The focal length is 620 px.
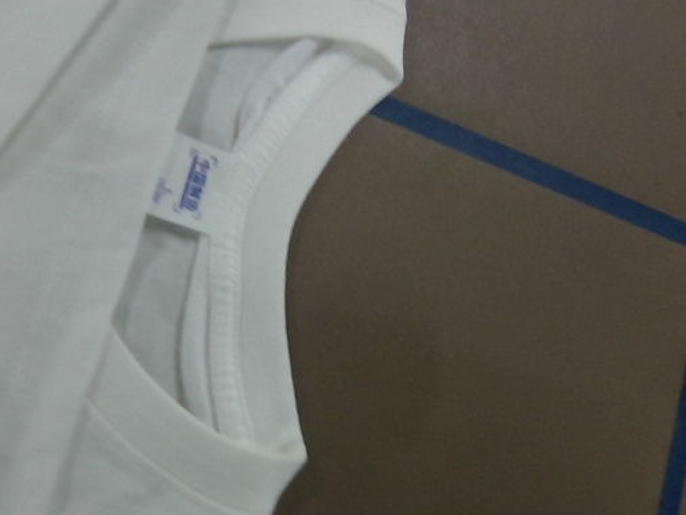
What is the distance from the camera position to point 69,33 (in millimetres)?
216

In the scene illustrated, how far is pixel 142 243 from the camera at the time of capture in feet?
0.70

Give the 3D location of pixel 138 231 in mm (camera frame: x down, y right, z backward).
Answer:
(-9, -69, -211)

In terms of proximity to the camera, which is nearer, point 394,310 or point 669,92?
point 394,310

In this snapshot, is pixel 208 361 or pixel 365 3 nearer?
pixel 208 361

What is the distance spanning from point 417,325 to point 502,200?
2.44 inches

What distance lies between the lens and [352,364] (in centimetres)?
22.4

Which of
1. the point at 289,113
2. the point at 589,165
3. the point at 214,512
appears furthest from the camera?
the point at 589,165

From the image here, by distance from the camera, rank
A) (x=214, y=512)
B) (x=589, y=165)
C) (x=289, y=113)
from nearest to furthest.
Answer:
(x=214, y=512) → (x=289, y=113) → (x=589, y=165)

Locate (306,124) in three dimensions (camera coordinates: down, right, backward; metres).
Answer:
(-0.049, -0.013, -0.232)

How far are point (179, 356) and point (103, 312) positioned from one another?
2.9 centimetres

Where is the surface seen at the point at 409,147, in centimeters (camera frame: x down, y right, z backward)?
(-4.2, 2.5, -24.1)

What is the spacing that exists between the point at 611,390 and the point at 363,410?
104 millimetres

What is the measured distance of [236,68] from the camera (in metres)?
0.23

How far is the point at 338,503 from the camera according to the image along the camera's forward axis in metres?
0.22

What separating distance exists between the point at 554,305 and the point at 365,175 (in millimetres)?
92

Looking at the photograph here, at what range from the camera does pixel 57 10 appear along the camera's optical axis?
0.22 meters

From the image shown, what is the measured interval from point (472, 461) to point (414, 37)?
16.5cm

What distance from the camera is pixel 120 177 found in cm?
21.2

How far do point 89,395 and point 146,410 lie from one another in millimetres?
19

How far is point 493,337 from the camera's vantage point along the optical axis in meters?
0.24

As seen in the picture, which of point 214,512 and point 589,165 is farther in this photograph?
point 589,165

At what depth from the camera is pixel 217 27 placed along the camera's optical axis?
0.23 metres
